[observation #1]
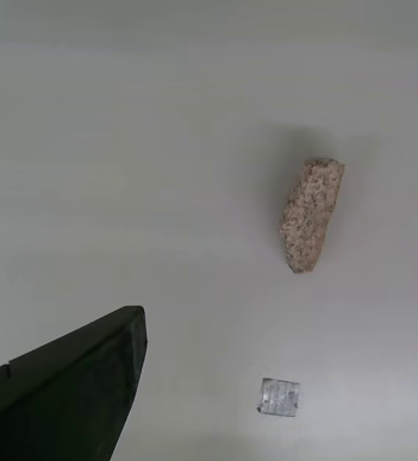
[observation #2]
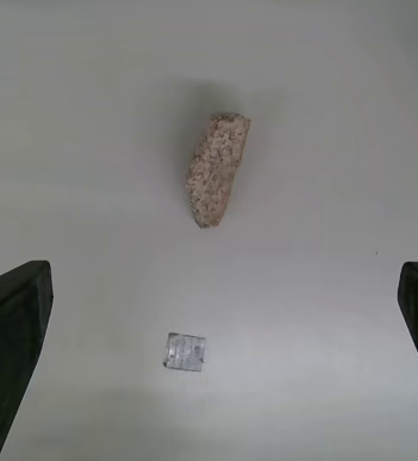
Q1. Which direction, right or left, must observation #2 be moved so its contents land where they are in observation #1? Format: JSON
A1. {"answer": "right"}

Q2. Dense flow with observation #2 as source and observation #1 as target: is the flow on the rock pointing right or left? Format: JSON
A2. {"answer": "right"}

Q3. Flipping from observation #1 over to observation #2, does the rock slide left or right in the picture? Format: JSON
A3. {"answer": "left"}

